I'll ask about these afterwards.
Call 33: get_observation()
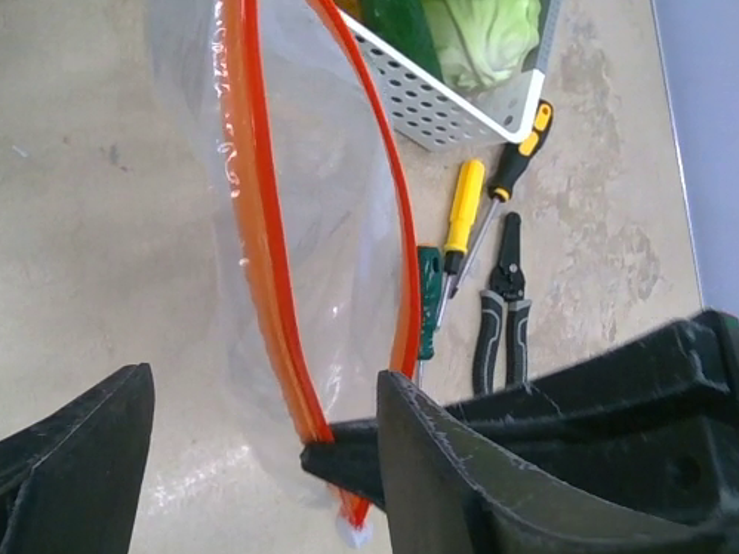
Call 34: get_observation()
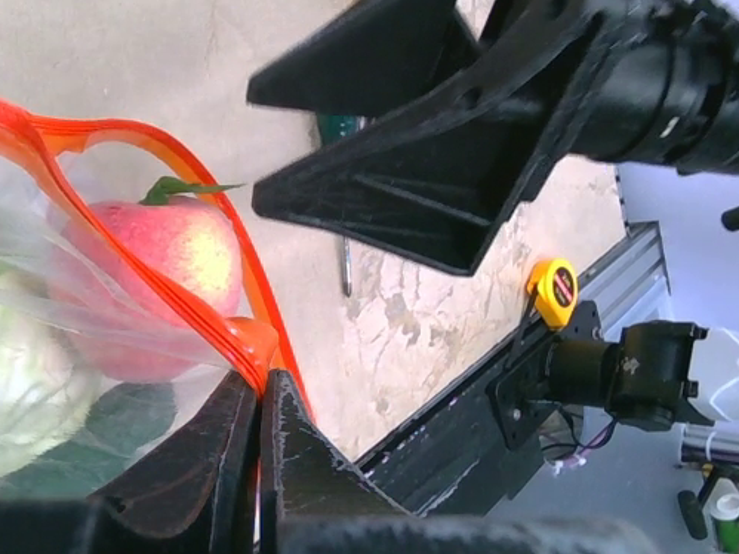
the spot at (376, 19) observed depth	254 mm
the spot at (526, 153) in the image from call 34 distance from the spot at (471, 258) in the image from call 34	43 mm
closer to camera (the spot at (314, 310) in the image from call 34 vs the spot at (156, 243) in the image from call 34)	The spot at (156, 243) in the image from call 34
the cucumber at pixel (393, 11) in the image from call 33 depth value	382 mm
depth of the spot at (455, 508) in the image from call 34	548 mm
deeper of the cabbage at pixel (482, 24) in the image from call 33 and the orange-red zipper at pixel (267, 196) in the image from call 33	The cabbage
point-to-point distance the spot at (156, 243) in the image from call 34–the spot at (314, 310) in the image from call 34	243 mm
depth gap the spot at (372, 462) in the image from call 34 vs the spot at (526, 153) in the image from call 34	288 mm
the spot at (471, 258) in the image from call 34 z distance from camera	227 mm
